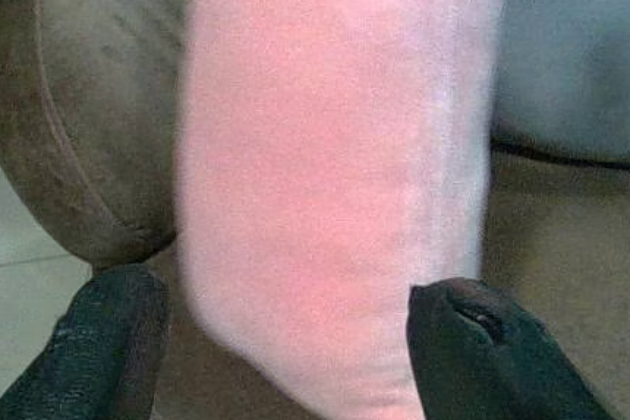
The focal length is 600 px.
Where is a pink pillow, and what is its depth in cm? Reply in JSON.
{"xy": [345, 16], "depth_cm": 28.9}
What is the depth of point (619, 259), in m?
0.51
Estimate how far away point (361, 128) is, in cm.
30.6
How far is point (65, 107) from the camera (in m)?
0.55
